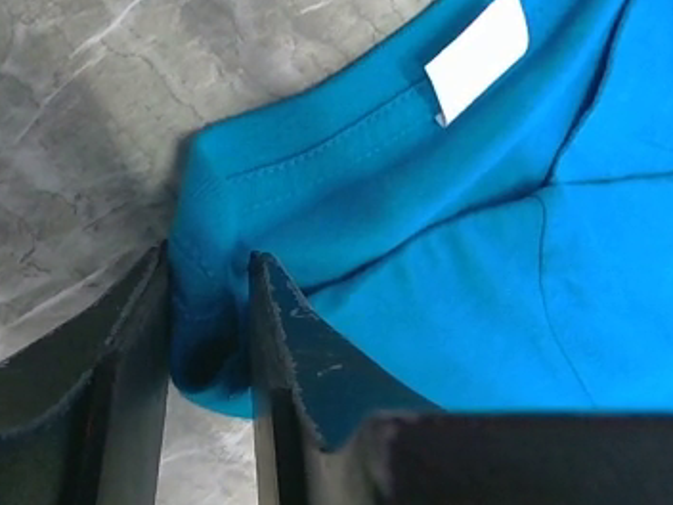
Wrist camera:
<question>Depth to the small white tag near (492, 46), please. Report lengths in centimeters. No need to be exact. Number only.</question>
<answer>16</answer>
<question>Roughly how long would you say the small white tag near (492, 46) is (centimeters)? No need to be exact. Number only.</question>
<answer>3</answer>
